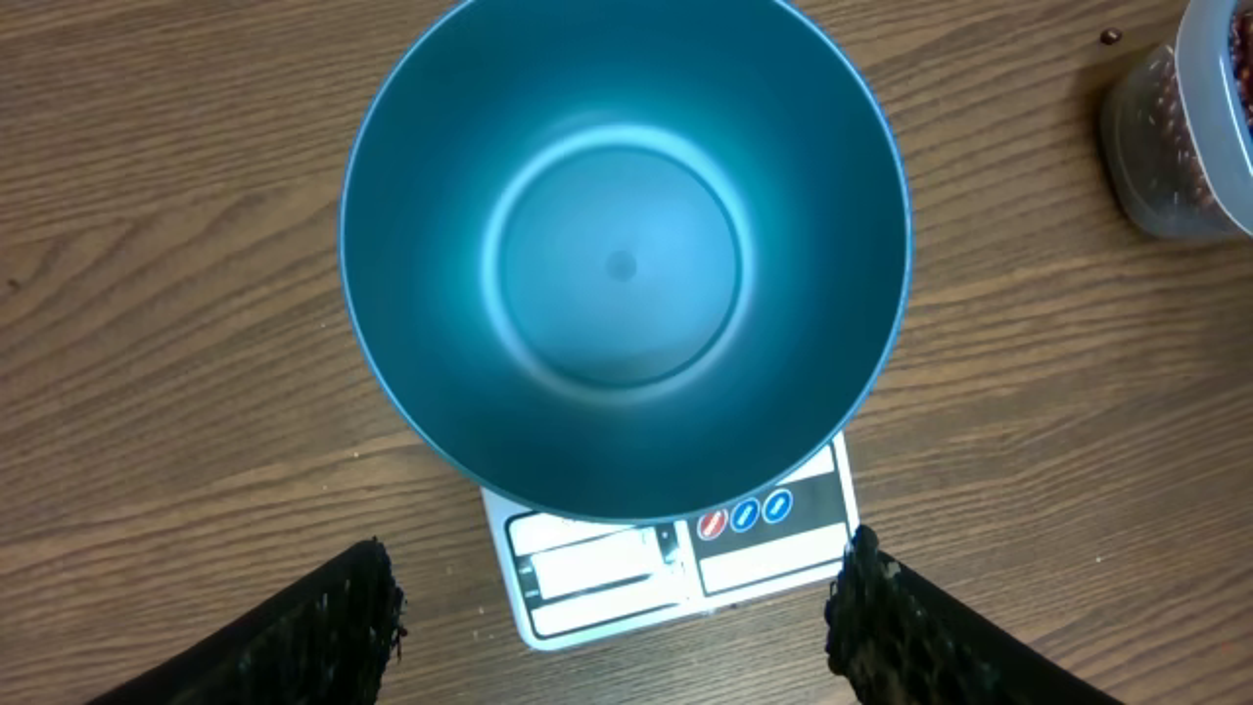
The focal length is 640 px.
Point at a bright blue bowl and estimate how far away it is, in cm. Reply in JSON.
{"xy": [629, 245], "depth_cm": 25.5}
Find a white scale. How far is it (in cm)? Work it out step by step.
Pixel: (602, 578)
Opposite edges: (503, 572), (857, 517)
Apparent span = sqrt((857 - 503)^2 + (572 - 517)^2) = 358 px
Physical span: about 15.2 cm
Depth = focal length * physical span / apparent span = 640 * 15.2 / 358 = 27.2 cm
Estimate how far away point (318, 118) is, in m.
0.281
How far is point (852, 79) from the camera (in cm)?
18.7
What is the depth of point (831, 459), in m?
0.270
